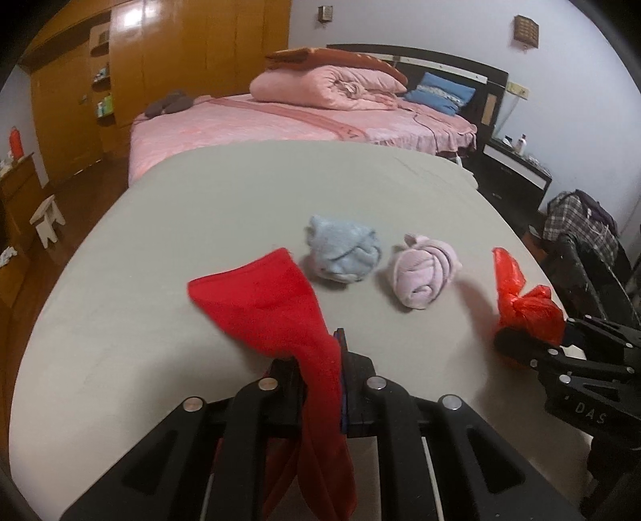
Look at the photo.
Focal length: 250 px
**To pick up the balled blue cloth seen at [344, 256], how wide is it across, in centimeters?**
That'd be about 4.9 cm.

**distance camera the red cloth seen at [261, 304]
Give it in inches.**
Depth: 5.7 in.

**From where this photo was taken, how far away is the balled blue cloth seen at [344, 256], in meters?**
Roughly 0.147 m.

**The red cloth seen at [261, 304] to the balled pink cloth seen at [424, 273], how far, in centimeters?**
About 10.4 cm, straight-line.

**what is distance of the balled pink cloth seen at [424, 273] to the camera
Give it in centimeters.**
Roughly 14.7 cm from the viewpoint.

